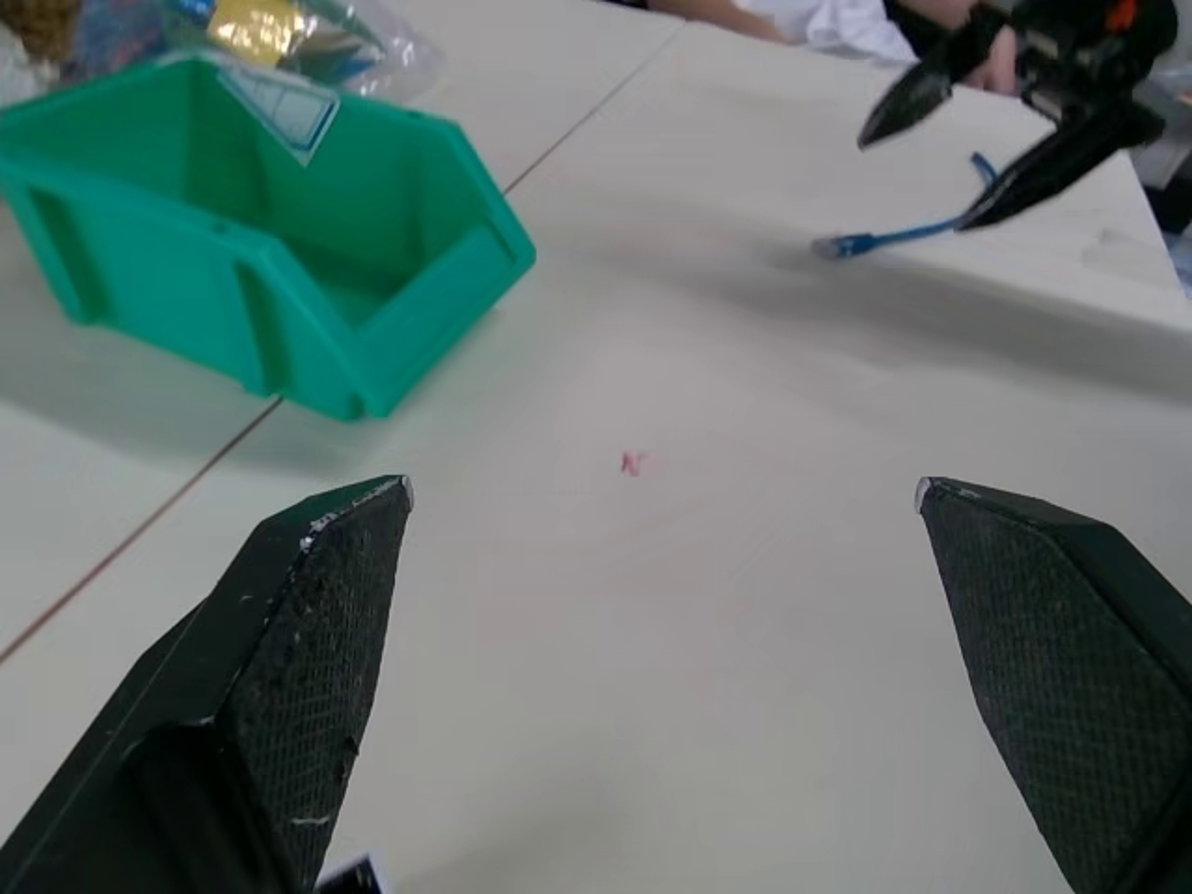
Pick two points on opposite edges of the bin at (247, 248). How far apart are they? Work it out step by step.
Real size: about 12.7 cm
Edges: (212, 370), (298, 79)
Size in the image = sqrt((298 - 212)^2 + (370 - 79)^2) = 303 px
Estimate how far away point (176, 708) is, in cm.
5.6
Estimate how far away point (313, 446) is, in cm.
26.7
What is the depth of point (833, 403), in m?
0.31
